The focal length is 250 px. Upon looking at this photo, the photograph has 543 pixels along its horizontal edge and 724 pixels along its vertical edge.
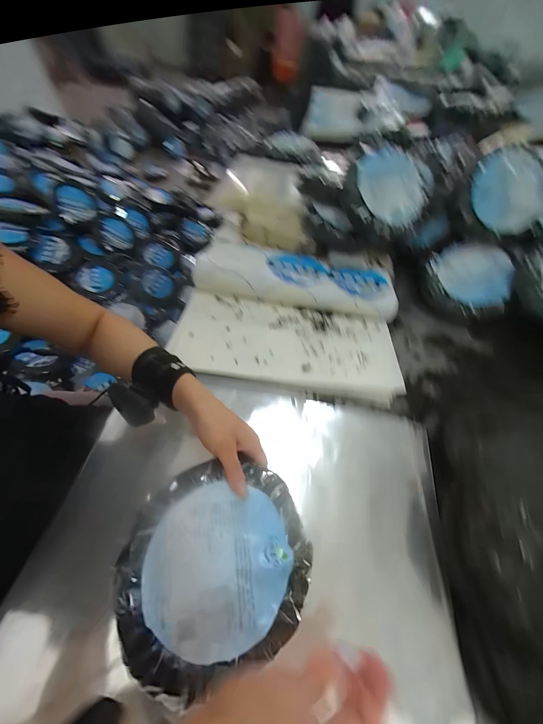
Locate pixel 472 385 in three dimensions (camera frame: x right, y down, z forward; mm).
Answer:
(369, 44, 464)

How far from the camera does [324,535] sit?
342 mm

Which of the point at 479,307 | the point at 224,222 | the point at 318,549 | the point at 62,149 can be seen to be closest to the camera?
the point at 318,549

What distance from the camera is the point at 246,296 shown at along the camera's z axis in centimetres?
57.3

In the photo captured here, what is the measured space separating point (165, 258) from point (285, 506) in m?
1.32

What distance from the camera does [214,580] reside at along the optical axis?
248mm

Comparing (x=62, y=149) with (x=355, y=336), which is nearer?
(x=355, y=336)

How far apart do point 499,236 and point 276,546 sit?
74.4 cm

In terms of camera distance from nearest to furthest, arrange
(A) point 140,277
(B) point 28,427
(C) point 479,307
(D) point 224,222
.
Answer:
(B) point 28,427
(C) point 479,307
(D) point 224,222
(A) point 140,277

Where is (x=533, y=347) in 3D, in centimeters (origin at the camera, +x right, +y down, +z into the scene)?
(51.8, -2.8, 49.9)

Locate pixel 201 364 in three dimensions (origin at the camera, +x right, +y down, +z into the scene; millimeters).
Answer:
(-131, 5, 474)

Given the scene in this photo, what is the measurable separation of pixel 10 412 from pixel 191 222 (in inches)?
51.88

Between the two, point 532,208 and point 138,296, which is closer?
point 532,208

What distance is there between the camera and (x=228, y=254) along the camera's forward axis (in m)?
0.59

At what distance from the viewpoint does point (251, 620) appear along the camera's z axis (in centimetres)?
24.7

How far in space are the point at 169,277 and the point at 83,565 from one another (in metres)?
1.11

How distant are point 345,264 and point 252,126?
218.2 centimetres

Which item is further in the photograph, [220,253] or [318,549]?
[220,253]

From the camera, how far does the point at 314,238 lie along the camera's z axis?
60.7 cm

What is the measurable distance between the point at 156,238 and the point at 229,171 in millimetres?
637

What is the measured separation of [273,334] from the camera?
0.52 m

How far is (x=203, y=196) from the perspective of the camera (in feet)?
6.71

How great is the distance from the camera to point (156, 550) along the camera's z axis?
0.826ft
